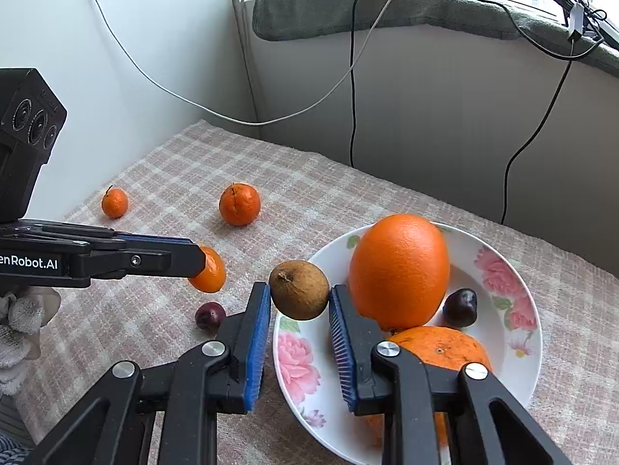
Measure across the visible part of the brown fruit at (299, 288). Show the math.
Physical size ≈ 2.6 cm
Edge pixels: (295, 260), (305, 321)
Apparent size = √((305 − 295)² + (321 − 260)²) = 62 px
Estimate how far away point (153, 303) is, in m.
0.23
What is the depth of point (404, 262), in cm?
15.3
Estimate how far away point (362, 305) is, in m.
0.17
